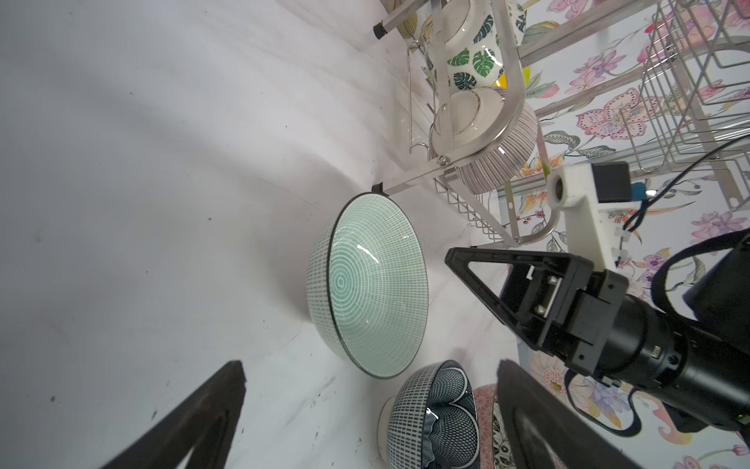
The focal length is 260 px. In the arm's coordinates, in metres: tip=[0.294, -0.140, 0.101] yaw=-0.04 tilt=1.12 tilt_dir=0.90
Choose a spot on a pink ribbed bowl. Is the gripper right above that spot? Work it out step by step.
Pink ribbed bowl: at (501, 162)
Where the gripper would land: (240, 363)
Error right in the picture ≈ 0.168 m
Error up in the picture ≈ 0.157 m
Picture right, in the arm's axes = (cos(yaw), sin(yaw)) = (cos(-0.04), sin(-0.04)) = (0.999, -0.040)
Picture up, in the arm's axes = (-sin(yaw), cos(yaw)) = (0.040, 0.999)
Move = error right * picture right + error up * picture up = 0.168 * (0.999, -0.040) + 0.157 * (0.040, 0.999) = (0.174, 0.150) m
New position = tip + move = (0.294, -0.140) + (0.174, 0.150) = (0.468, 0.010) m
Length of the move = sqrt(0.174^2 + 0.150^2) = 0.230 m
Lined up (within 0.02 m)? 0.230 >= 0.02, so no
